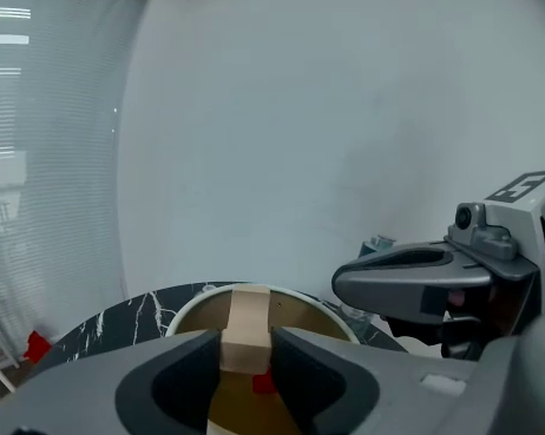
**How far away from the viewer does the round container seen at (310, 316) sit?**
about 201 millimetres

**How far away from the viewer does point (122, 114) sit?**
about 744 millimetres

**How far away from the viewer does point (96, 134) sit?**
about 661 millimetres

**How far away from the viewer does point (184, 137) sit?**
about 768 millimetres

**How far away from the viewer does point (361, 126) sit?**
about 527 millimetres

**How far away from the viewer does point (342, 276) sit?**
about 121 millimetres

